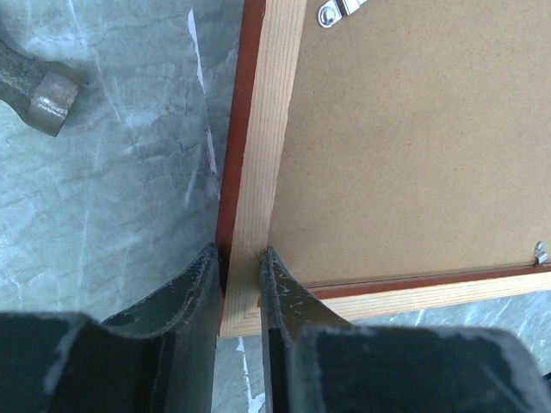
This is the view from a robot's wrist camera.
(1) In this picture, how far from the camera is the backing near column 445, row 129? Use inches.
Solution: approximately 6.9 inches
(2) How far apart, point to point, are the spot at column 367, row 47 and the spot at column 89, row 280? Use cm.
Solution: approximately 13.7 centimeters
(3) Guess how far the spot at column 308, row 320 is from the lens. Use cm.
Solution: approximately 8.1 centimeters
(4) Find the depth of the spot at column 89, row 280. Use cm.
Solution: approximately 13.5 centimeters
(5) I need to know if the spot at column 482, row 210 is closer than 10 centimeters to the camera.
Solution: nope
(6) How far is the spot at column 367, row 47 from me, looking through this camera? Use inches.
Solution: approximately 5.7 inches
